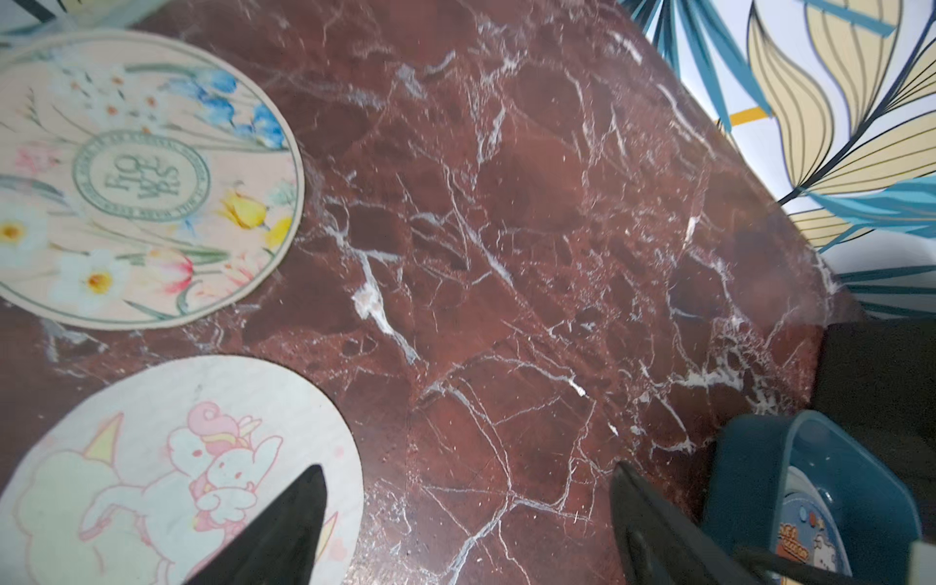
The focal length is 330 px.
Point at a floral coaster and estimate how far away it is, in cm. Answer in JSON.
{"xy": [151, 163], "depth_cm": 20.5}
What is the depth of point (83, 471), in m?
0.176
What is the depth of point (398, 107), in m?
0.274
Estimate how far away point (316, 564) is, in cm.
20.8
